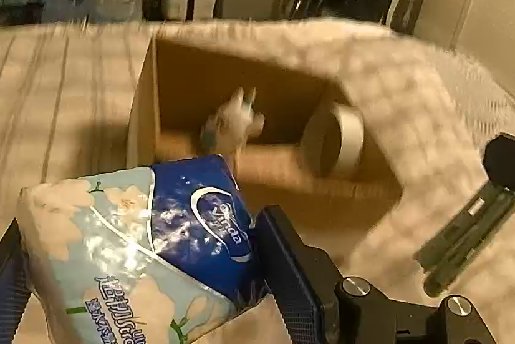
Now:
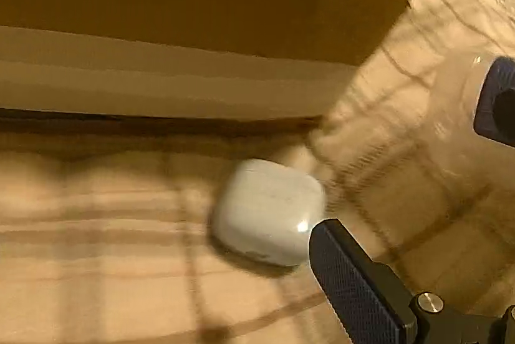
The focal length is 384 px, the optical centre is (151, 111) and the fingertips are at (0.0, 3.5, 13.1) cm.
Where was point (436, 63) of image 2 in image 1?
[424, 219]
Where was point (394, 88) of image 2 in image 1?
[392, 240]
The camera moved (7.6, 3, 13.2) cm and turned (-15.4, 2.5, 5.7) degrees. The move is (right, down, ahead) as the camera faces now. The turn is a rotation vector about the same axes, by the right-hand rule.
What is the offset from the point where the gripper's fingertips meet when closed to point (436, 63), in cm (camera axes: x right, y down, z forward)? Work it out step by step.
Same point in image 1: (424, 219)
Lens distortion: too large to triangulate
Depth ≈ 21.2 cm
Right of the camera ≈ 19.9 cm
Down from the camera ≈ -3.4 cm
From the fingertips = (right, down, depth) - fingertips = (19.9, -3.4, 21.2) - (0.0, 3.5, 13.1) = (19.9, -6.9, 8.1) cm
Between the fingers? no
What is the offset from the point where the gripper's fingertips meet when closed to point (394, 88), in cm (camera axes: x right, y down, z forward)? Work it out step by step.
Same point in image 1: (392, 240)
Lens distortion: too large to triangulate
Depth ≈ 21.1 cm
Right of the camera ≈ 15.7 cm
Down from the camera ≈ -1.5 cm
From the fingertips = (right, down, depth) - fingertips = (15.7, -1.5, 21.1) - (0.0, 3.5, 13.1) = (15.7, -5.0, 8.0) cm
Between the fingers? no
